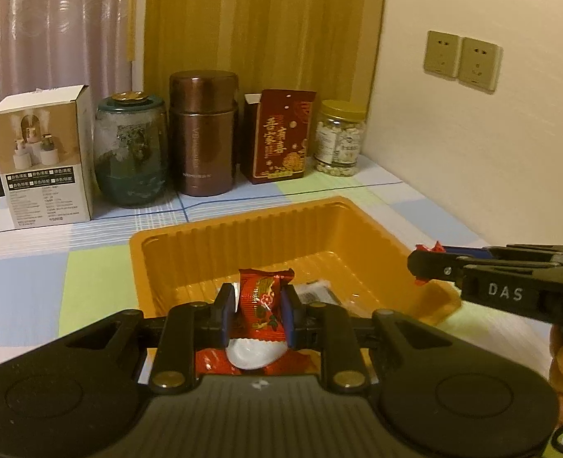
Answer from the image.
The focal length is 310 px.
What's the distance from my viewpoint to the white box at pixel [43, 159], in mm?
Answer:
307 millimetres.
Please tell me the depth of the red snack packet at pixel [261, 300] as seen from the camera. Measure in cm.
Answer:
Close to 14.6 centimetres.
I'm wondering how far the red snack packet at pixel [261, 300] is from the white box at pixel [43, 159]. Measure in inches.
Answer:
~14.2 inches
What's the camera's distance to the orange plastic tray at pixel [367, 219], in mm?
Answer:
Depth: 360 millimetres.
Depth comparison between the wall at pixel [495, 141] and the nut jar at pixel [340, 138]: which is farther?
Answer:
Looks like the nut jar.
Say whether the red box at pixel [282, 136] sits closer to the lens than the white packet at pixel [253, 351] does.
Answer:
no
